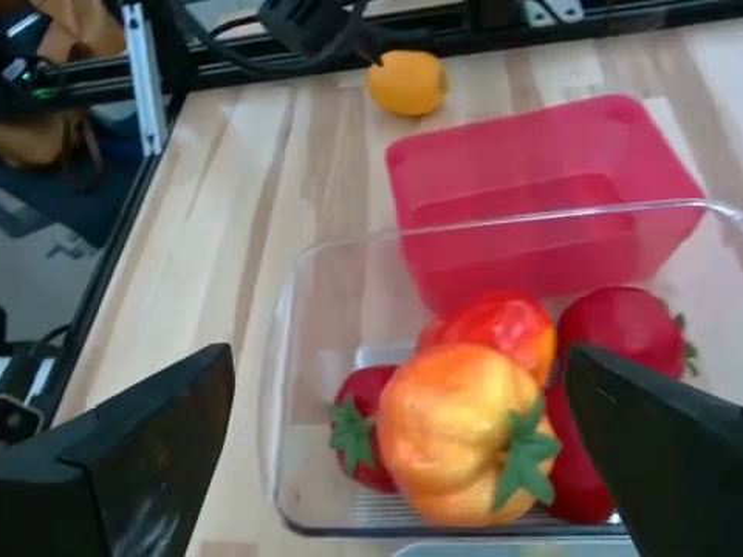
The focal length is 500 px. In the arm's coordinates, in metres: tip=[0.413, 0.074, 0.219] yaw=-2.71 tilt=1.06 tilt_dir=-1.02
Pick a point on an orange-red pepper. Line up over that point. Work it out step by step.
Orange-red pepper: pixel (460, 429)
Spot straight below the gripper: (437, 514)
Error right in the picture ≈ 0.014 m
Error up in the picture ≈ 0.025 m
Picture right, in the arm's axes = (cos(yaw), sin(yaw)) = (cos(-2.71), sin(-2.71)) = (-0.908, -0.418)
Picture up, in the arm's axes = (-sin(yaw), cos(yaw)) = (0.418, -0.908)
Move = error right * picture right + error up * picture up = 0.014 * (-0.908, -0.418) + 0.025 * (0.418, -0.908) = (-0.002, -0.029) m
Target = tip + move = (0.413, 0.074) + (-0.002, -0.029) = (0.411, 0.045) m
Length of the move = sqrt((-0.002)^2 + (-0.029)^2) = 0.029 m
Lined up before the move (within 0.02 m)? 0.029 >= 0.02, so no
